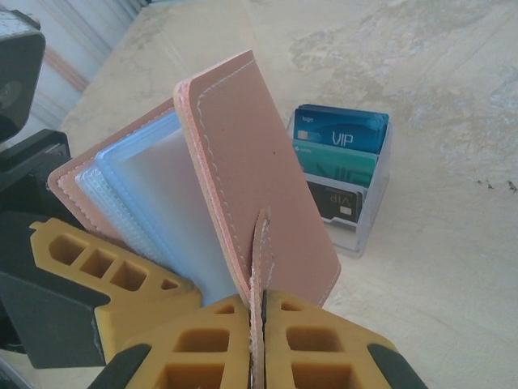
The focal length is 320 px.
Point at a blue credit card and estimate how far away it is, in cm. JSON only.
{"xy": [341, 127], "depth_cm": 31.2}
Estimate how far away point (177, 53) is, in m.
0.61
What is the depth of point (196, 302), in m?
0.13
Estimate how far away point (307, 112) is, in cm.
32.6
